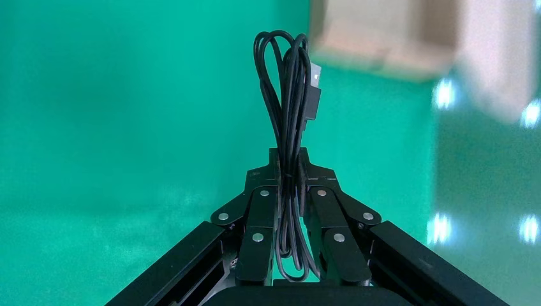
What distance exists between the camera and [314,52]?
329 mm

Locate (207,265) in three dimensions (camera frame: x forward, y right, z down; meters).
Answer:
(0.088, -0.020, 0.035)

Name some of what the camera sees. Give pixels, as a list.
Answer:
- cable (288, 95)

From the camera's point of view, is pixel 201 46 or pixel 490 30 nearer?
pixel 201 46

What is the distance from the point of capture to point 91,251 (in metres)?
0.263

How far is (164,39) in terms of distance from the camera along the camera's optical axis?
28.9 centimetres

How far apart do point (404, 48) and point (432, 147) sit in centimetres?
13.7

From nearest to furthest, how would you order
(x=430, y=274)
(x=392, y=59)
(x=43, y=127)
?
(x=430, y=274) → (x=43, y=127) → (x=392, y=59)

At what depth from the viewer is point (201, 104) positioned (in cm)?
29.6

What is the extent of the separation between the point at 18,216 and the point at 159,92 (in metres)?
0.168

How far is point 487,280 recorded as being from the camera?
393 millimetres

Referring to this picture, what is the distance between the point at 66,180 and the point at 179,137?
110 millimetres

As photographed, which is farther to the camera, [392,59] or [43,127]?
[392,59]

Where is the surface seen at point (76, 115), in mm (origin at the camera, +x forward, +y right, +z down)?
(264, -187, -39)

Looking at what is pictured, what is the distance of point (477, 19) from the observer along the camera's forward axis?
0.396 m

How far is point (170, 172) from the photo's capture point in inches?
11.23

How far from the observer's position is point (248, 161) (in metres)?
0.308

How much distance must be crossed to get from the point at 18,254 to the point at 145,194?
11.7cm
